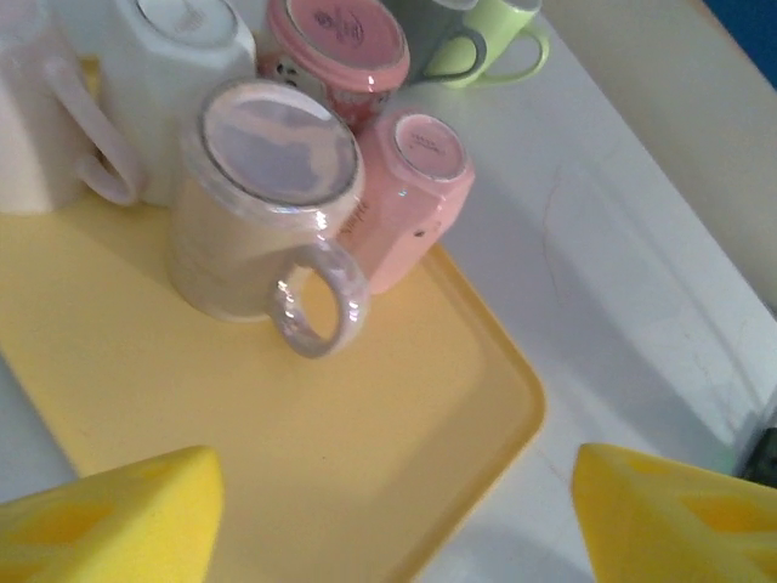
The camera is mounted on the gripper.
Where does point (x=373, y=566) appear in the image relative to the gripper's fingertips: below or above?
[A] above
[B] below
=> [B] below
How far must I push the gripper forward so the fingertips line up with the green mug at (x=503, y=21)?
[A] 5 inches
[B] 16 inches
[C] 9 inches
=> [B] 16 inches
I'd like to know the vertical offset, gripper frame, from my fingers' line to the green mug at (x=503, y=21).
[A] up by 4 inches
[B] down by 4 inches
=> [A] up by 4 inches
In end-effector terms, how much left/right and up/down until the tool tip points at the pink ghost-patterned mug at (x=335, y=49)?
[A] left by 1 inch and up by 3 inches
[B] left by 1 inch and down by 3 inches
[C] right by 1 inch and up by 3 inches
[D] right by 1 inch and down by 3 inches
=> [A] left by 1 inch and up by 3 inches
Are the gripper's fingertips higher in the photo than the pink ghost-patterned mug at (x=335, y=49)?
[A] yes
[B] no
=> [B] no
